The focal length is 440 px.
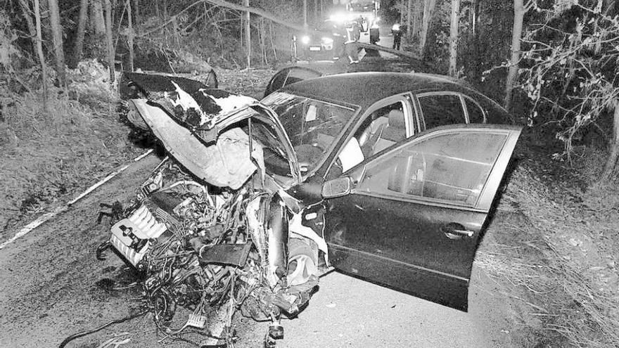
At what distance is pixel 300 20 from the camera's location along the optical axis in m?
35.2

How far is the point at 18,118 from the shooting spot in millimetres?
8680

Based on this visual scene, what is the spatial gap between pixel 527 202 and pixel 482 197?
11.7ft

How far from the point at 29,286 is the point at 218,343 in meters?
2.09

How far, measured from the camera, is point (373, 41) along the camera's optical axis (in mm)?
27609

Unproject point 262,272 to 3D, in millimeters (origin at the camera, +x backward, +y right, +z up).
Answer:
(-3443, -374, -776)

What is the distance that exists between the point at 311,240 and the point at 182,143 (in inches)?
55.0

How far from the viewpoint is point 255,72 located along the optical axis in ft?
64.2

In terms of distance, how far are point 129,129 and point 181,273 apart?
21.5 feet

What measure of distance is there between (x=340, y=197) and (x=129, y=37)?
13.6 m

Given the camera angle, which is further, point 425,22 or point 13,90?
point 425,22

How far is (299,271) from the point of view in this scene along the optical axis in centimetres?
373

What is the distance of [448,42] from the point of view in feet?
71.7

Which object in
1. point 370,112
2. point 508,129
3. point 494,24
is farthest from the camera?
point 494,24

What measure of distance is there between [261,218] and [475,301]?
7.31ft

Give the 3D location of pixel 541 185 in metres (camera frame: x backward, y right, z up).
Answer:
(-7.41, 3.93, -0.19)

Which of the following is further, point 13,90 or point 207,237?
point 13,90

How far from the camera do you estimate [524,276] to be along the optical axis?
14.8ft

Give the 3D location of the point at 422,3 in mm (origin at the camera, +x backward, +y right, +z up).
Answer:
(-38125, 9848, 14909)

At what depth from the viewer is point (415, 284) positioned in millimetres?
3578

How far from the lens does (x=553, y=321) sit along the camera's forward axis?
384cm

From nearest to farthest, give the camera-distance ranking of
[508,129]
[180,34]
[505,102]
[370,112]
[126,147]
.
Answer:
[508,129] → [370,112] → [126,147] → [505,102] → [180,34]

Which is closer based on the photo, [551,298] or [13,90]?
[551,298]
